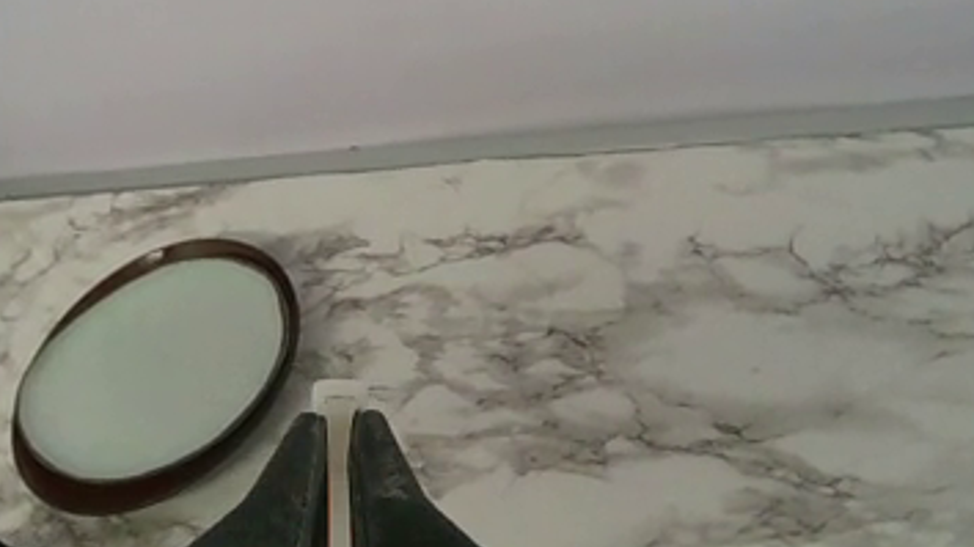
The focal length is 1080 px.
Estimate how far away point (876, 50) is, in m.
0.593
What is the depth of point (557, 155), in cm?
67.8
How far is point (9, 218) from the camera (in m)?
0.895
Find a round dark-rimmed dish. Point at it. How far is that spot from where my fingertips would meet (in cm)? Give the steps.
Where the fingertips would meet: pixel (319, 438), depth ≈ 14.9 cm
Round dark-rimmed dish: pixel (70, 493), depth ≈ 62.9 cm
Ahead = object depth − fingertip depth = 62.9 − 14.9 = 48.0 cm
Right of the fingertips ≈ -16.3 cm
Down from the fingertips ≈ 9.0 cm
Distance = √(ahead² + right² + down²) = √(48.0² + (-16.3)² + 9.0²) = 51.5 cm
